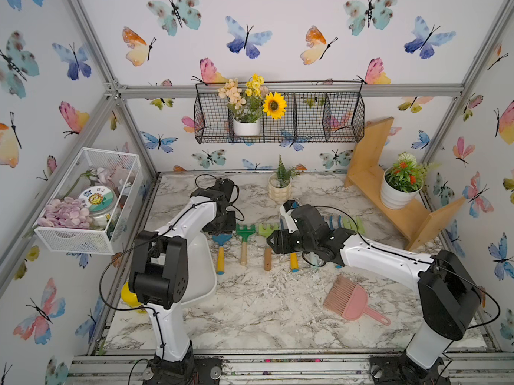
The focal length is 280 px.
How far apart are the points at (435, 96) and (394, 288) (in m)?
0.69
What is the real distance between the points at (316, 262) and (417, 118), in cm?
65.5
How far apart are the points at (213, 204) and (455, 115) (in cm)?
92.3
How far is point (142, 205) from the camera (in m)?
1.19
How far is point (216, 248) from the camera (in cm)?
100.2
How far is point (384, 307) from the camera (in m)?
0.87
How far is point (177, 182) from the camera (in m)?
1.20
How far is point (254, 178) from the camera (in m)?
1.23
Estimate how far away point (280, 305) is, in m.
0.87
